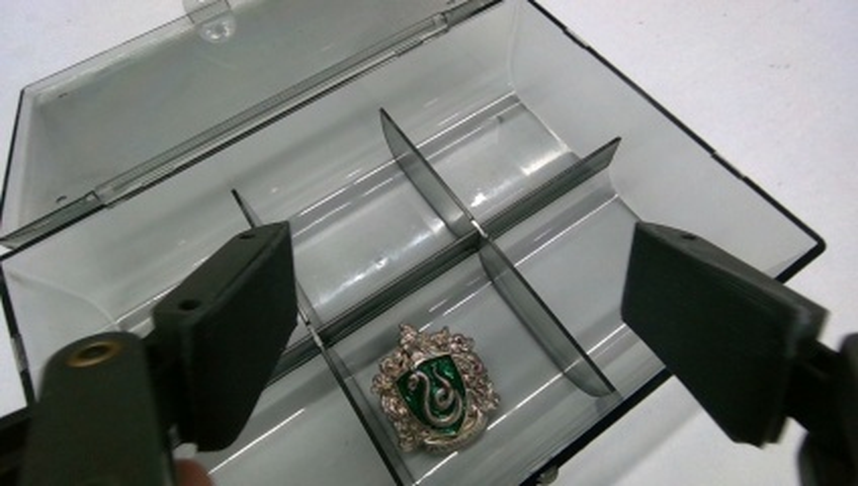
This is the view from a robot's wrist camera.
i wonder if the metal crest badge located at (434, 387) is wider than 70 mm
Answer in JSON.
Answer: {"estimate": false}
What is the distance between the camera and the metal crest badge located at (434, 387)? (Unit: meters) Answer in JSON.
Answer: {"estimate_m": 0.133}
